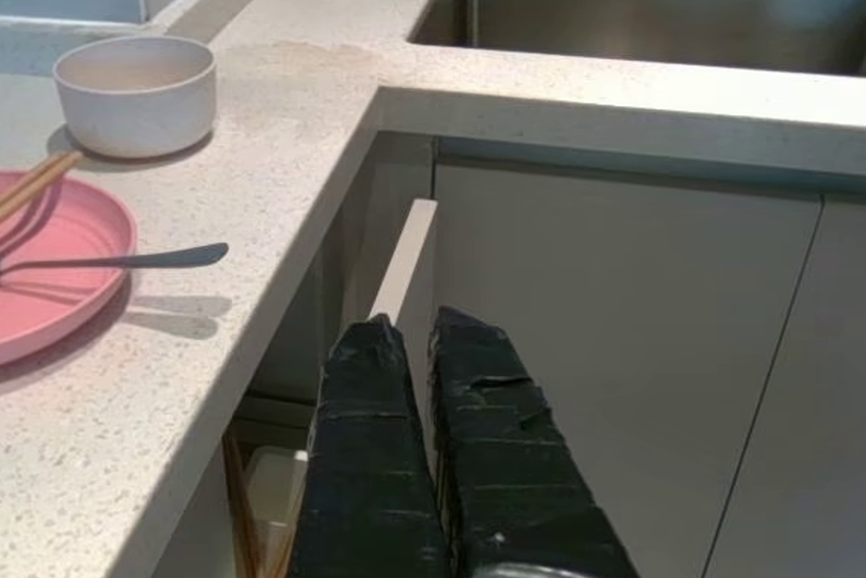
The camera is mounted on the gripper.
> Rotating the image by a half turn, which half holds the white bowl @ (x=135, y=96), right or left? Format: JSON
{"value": "right"}
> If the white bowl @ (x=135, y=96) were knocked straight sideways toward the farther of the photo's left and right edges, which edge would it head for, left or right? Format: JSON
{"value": "right"}
